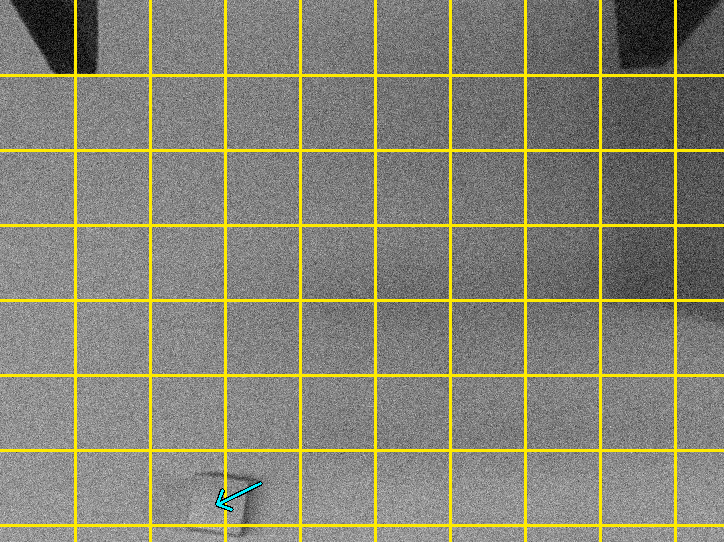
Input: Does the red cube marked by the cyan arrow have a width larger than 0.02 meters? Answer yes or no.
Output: yes
